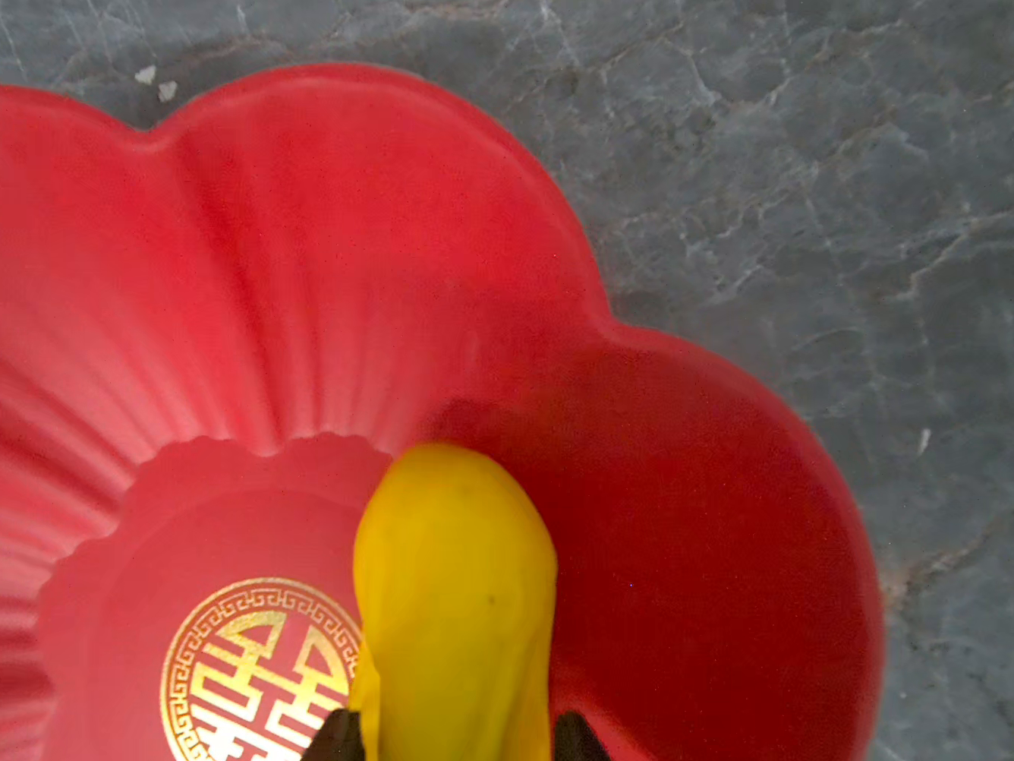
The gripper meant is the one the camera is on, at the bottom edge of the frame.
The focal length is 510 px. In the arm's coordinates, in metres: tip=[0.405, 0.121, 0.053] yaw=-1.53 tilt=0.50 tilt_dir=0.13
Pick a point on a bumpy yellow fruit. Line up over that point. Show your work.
Bumpy yellow fruit: pixel (455, 569)
Going straight down, the gripper lands at: (459, 729)
Error right in the picture ≈ -0.001 m
Error up in the picture ≈ 0.029 m
Picture right, in the arm's axes = (cos(yaw), sin(yaw)) = (cos(-1.53), sin(-1.53)) = (0.041, -0.999)
Picture up, in the arm's axes = (-sin(yaw), cos(yaw)) = (0.999, 0.041)
Move = error right × picture right + error up × picture up = -0.001 × (0.041, -0.999) + 0.029 × (0.999, 0.041) = (0.029, 0.002) m
New position = tip + move = (0.405, 0.121) + (0.029, 0.002) = (0.434, 0.123) m
Length of the move = √(0.029² + 0.002²) = 0.029 m
Lined up to begin with (within 0.02 m)? 0.029 ≥ 0.02, so no
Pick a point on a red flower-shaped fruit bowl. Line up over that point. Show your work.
Red flower-shaped fruit bowl: pixel (111, 351)
Going straight down, the gripper lands at: (459, 729)
Error right in the picture ≈ -0.084 m
Error up in the picture ≈ 0.070 m
Picture right, in the arm's axes = (cos(yaw), sin(yaw)) = (cos(-1.53), sin(-1.53)) = (0.041, -0.999)
Picture up, in the arm's axes = (-sin(yaw), cos(yaw)) = (0.999, 0.041)
Move = error right × picture right + error up × picture up = -0.084 × (0.041, -0.999) + 0.070 × (0.999, 0.041) = (0.066, 0.087) m
New position = tip + move = (0.405, 0.121) + (0.066, 0.087) = (0.471, 0.208) m
Length of the move = √(0.066² + 0.087²) = 0.109 m
Lined up to begin with (within 0.02 m)? 0.109 ≥ 0.02, so no
